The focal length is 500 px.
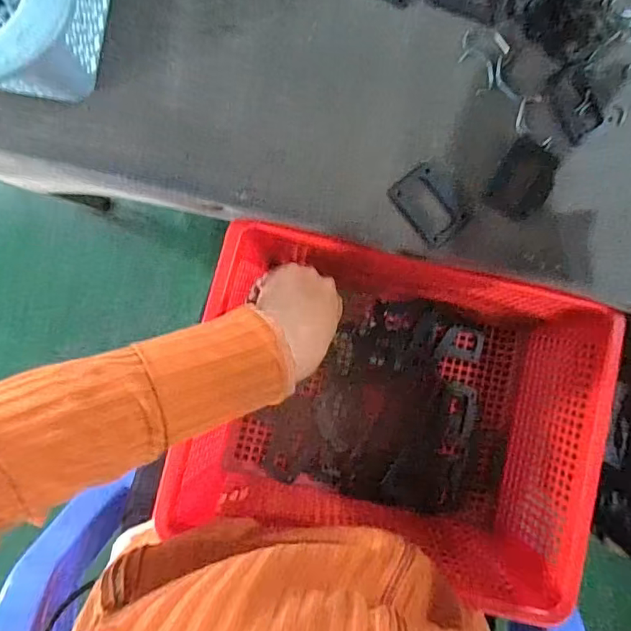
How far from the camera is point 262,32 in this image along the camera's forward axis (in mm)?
318

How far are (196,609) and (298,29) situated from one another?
329 mm

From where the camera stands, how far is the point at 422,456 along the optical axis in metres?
0.45

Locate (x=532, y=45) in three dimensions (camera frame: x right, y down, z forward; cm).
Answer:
(14.9, -18.5, 31.8)

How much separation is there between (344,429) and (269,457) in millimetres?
71

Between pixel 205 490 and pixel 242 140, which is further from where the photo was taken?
pixel 205 490

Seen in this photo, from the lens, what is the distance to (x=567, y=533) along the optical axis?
37.2cm

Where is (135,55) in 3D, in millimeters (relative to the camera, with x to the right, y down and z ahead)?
(-119, -174, 319)

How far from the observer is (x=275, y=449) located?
0.46 meters

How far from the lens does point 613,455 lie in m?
0.58

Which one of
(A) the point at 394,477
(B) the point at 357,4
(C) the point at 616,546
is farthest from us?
(C) the point at 616,546

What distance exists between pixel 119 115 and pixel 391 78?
0.18 metres

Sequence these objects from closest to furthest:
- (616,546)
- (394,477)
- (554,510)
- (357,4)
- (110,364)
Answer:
(110,364)
(357,4)
(554,510)
(394,477)
(616,546)

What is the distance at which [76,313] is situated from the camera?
3.178 ft

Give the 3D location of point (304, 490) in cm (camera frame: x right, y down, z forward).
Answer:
(-0.8, 15.0, 44.7)

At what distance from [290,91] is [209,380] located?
0.637ft

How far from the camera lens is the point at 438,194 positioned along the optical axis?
326 mm

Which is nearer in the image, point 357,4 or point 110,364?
point 110,364

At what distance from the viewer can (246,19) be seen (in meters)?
0.32

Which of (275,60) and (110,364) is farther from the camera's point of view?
(275,60)

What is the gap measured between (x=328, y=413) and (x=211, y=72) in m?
0.29

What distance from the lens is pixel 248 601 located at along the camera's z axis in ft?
0.74

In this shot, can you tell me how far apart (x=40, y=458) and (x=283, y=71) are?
264 mm
